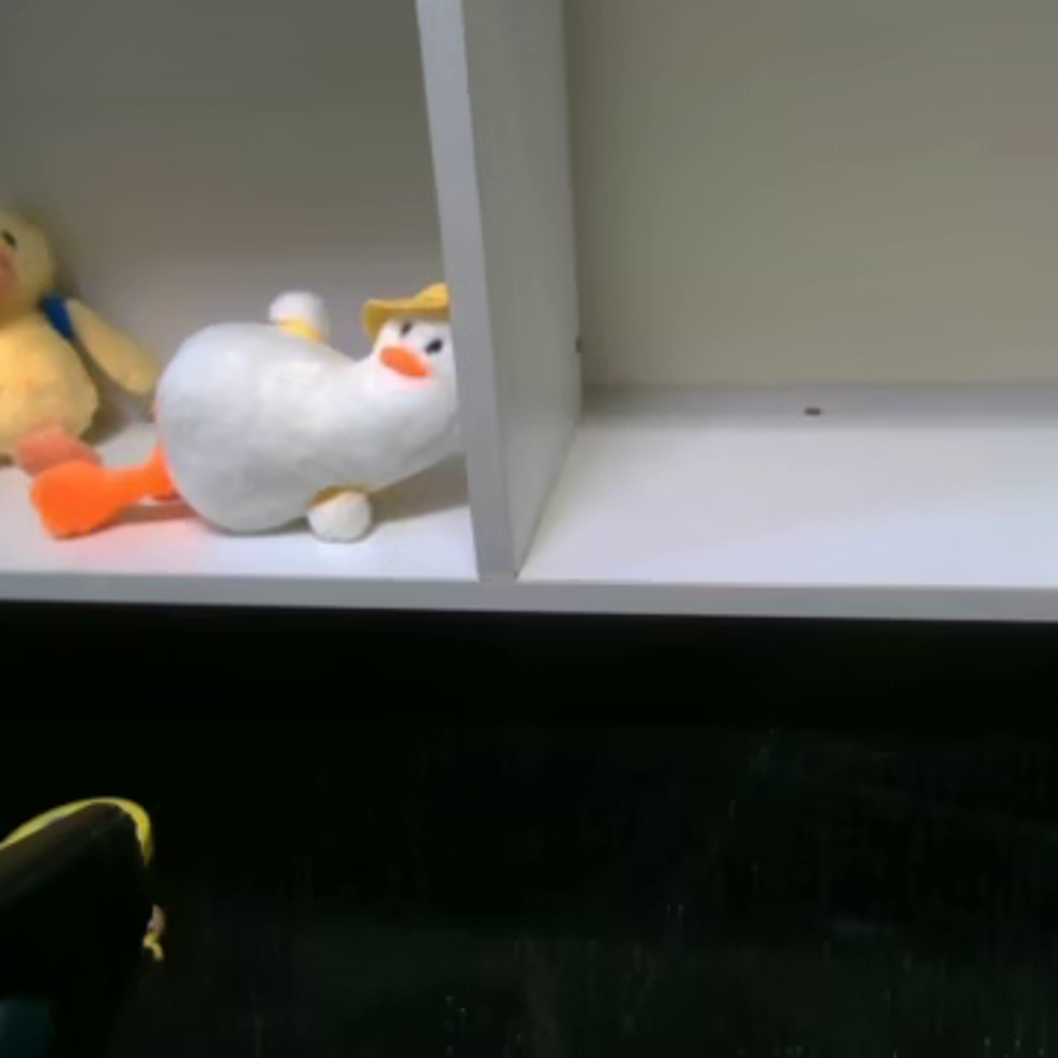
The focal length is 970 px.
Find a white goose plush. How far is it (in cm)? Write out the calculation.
Pixel: (298, 424)
Endpoints: (237, 324), (250, 529)
Span in pixels = sqrt((250 - 237)^2 + (529 - 324)^2) = 205 px
Physical span ≈ 7.4 cm
Depth = focal length * physical span / span in pixels = 970 * 7.4 / 205 = 35.0 cm
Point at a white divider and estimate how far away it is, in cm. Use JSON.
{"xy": [486, 163], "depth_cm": 28.0}
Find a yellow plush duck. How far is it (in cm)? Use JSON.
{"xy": [16, 398], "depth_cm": 41.7}
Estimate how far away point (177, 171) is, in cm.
44.1
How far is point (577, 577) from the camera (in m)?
0.322
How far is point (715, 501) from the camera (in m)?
0.371
